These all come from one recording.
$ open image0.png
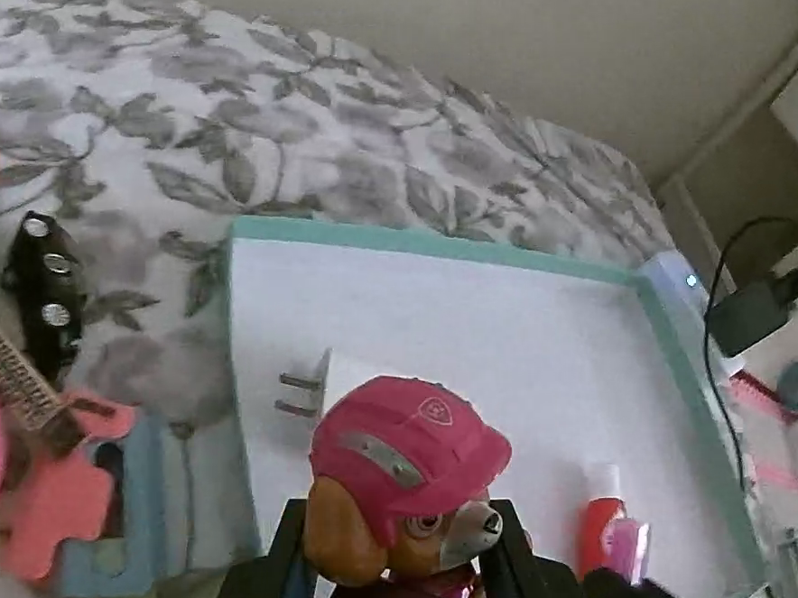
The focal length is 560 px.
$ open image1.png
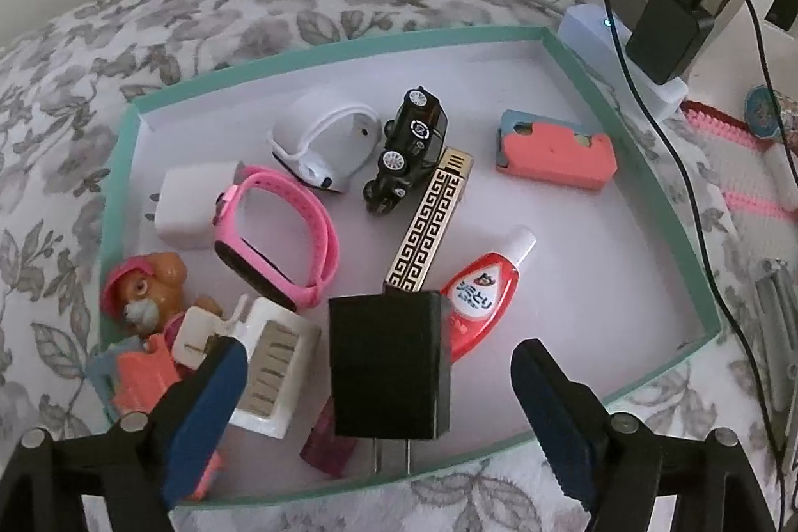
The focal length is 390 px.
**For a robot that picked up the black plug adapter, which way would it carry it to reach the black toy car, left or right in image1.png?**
left

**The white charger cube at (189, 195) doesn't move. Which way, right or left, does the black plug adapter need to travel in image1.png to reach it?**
left

